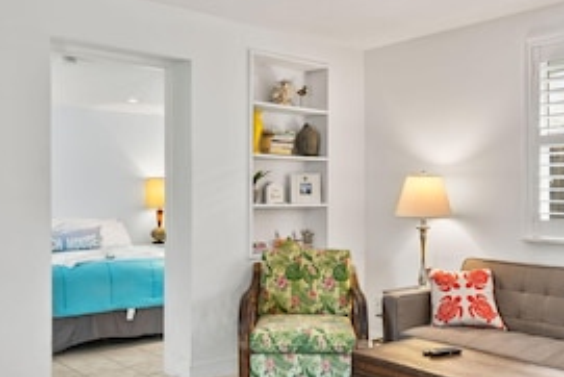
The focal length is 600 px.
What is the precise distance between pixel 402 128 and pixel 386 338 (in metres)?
1.84

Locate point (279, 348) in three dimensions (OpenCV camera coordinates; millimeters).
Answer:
(-4, 950, 3540)

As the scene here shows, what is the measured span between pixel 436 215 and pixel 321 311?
105 centimetres

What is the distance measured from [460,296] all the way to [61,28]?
2864mm

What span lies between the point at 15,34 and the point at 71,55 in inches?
18.7

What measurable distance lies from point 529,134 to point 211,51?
7.33 ft

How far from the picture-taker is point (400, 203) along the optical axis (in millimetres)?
4307

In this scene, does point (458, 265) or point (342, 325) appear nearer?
point (342, 325)

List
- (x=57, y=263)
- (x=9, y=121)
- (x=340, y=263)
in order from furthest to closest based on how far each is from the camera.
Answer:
(x=57, y=263) > (x=340, y=263) > (x=9, y=121)

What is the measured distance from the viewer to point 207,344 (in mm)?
4174

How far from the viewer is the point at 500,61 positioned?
4142 millimetres

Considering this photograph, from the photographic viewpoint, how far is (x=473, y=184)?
4285mm

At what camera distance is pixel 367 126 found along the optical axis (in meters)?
5.17

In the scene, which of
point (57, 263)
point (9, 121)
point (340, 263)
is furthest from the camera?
point (57, 263)

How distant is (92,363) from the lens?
15.1 ft

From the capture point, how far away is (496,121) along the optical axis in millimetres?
4158

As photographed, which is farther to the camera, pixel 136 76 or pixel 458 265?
pixel 136 76

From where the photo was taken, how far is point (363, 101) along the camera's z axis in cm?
520

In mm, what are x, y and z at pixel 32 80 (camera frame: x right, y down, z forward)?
(-1396, -603, 3526)

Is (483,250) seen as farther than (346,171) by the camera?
No

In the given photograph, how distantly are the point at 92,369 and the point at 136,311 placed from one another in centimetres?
81

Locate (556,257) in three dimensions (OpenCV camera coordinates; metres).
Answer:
(1.78, 0.45, 3.78)

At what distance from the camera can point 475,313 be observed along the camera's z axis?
11.8ft
